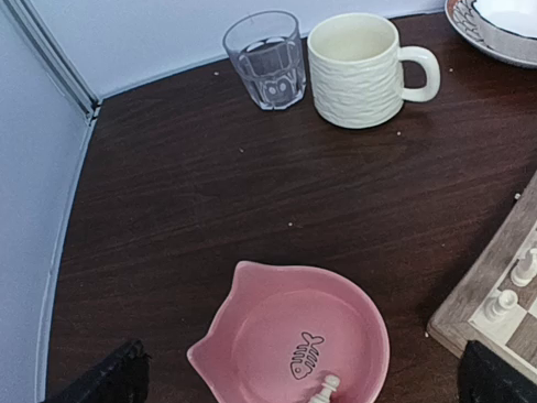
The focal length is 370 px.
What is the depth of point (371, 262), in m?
0.297
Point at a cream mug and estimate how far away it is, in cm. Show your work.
Pixel: (374, 95)
Edge pixels: (310, 76), (436, 60)
Span in the image = sqrt((436 - 310)**2 + (76 - 60)**2) = 127 px
True span ~ 12.4 cm
Depth = focal length * true span / span in the image = 370 * 12.4 / 127 = 36.1 cm
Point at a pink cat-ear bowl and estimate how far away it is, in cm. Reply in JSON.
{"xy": [292, 326], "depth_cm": 26.9}
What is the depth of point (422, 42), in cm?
45.2
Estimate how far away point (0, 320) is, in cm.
27.8
